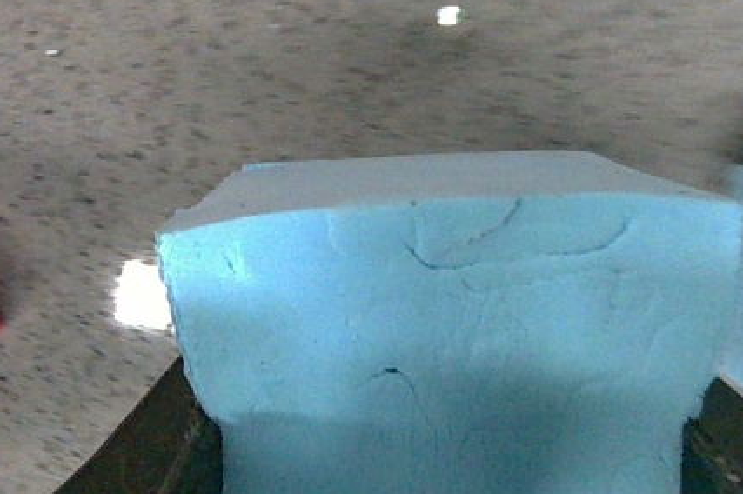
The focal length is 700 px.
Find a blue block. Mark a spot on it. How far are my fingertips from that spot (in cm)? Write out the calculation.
Where the fingertips would meet: pixel (418, 332), depth ~ 10.2 cm
Blue block: pixel (453, 353), depth ~ 7.2 cm
Forward = object depth - fingertip depth = 7.2 - 10.2 = -3.0 cm
Right of the fingertips ~ 0.1 cm
Down from the fingertips ~ -0.4 cm
Total distance = sqrt(forward**2 + right**2 + down**2) = sqrt((-3.0)**2 + 0.1**2 + (-0.4)**2) = 3.0 cm
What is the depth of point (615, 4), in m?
0.189
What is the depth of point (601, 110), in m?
0.190
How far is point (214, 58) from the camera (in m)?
0.181
